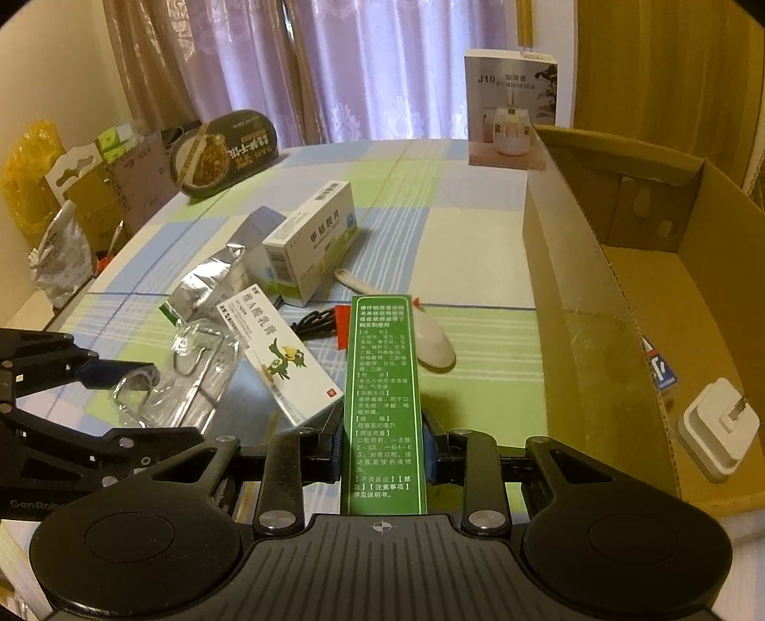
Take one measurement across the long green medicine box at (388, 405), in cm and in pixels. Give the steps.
Physical size ≈ 2.7 cm
Opposite edges: (344, 405), (420, 405)
Apparent size = 420 - 344 = 76 px
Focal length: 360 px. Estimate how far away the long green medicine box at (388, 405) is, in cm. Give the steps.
Depth = focal length · physical size / apparent size = 360 · 2.7 / 76 = 12.8 cm
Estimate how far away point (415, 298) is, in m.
0.315
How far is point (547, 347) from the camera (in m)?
0.237
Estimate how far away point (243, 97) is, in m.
1.199
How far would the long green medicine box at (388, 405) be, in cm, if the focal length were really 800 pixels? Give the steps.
Depth = focal length · physical size / apparent size = 800 · 2.7 / 76 = 28.4 cm
